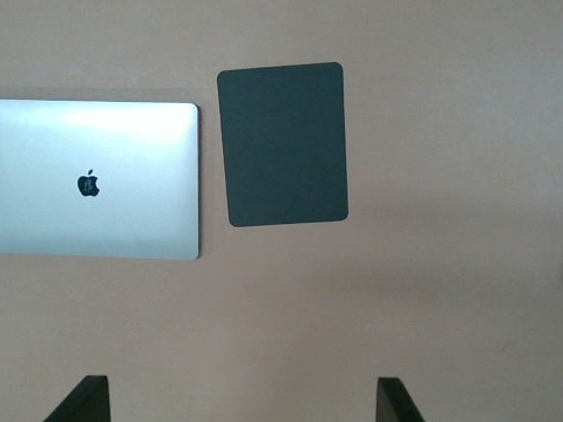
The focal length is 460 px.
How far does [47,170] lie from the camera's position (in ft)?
2.013

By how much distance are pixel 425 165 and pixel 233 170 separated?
25.7 centimetres

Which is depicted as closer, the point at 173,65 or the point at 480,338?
the point at 173,65

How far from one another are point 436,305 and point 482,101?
0.285 metres

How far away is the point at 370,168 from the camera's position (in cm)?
61.8

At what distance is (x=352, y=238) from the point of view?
0.633 metres

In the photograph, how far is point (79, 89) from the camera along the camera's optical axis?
0.603 meters

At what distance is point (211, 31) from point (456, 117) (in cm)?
34.0

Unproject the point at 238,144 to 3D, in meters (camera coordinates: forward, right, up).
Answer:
(0.613, -0.058, 0.088)

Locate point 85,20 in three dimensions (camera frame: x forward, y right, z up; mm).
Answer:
(590, -255, 247)

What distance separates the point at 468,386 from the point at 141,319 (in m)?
0.493

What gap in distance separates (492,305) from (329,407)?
28.1 centimetres

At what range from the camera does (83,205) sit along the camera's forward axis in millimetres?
621

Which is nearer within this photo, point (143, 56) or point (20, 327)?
point (143, 56)

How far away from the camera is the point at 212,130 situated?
0.610m

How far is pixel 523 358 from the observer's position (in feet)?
2.165

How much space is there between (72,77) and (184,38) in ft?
0.524

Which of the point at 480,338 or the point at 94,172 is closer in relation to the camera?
the point at 94,172

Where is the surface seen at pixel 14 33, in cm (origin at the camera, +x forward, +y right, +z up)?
(59.2, -35.0, 23.3)

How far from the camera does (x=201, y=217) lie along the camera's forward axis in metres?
0.629

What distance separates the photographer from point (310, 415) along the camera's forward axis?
0.676 m
